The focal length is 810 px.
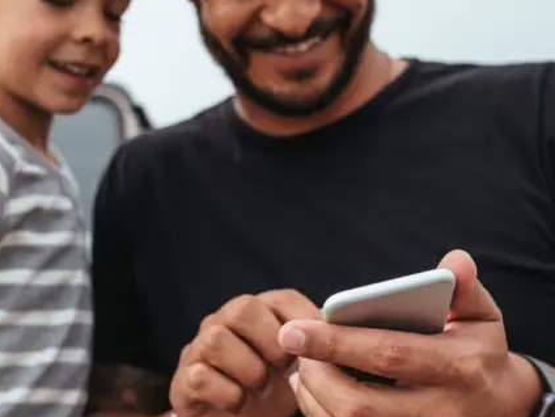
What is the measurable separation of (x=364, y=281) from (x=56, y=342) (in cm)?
31

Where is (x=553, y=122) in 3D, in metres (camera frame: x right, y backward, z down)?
(0.28, -0.84, -0.09)

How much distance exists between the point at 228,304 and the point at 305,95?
295mm

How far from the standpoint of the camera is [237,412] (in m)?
0.69

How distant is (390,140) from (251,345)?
0.32 meters

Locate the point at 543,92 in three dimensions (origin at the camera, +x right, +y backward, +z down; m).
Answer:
(0.28, -0.86, -0.12)

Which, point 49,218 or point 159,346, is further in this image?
point 159,346

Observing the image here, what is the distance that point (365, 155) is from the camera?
872 mm

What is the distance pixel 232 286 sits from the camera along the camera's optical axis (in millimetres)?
879

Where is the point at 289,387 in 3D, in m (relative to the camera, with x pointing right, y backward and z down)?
(0.01, -0.72, 0.16)

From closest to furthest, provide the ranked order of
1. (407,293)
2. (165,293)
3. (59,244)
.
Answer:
1. (407,293)
2. (59,244)
3. (165,293)

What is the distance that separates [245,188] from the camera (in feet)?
2.98

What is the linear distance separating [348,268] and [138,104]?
711 millimetres

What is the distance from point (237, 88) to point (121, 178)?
0.19 m

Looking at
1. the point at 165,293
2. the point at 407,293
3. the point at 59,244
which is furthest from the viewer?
the point at 165,293

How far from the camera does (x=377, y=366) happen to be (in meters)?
0.50

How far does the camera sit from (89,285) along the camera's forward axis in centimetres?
82

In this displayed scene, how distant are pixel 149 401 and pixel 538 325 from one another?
437 mm

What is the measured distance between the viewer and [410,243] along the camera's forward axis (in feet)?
2.72

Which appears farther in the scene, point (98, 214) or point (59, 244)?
point (98, 214)

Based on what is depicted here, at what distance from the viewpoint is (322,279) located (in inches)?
33.0

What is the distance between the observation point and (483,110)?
872mm

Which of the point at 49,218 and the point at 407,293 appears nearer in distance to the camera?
the point at 407,293
